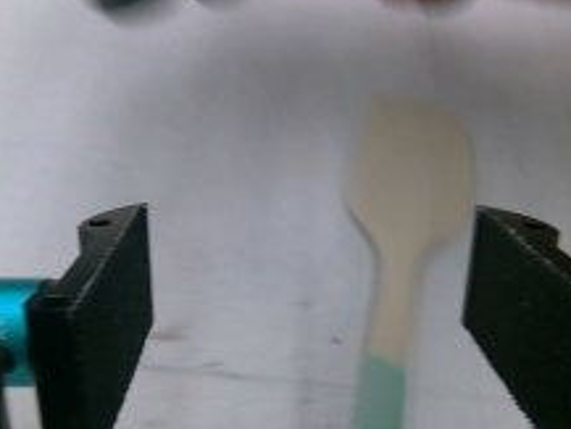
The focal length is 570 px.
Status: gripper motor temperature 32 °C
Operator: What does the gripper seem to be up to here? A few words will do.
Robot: Possibly reaching for a spatula
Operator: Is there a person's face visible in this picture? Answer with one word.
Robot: No
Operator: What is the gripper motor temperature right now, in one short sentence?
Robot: The gripper motor temperature is 32 °C.
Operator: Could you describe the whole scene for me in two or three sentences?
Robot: A slightly blurry view looks down at a pale, marked surface, with a black gripper jaw on each side. Between the jaws, right of centre, lies a spatula with a cream head and a green lower handle. Something teal shows at the left edge, and a few blurry dark shapes are cut off at the top.
Operator: When you look at this picture and think about how far things are from the camera, which would you say is nearer, the spatula seen at (403,288) or point (9,298)?
Robot: Point (9,298)
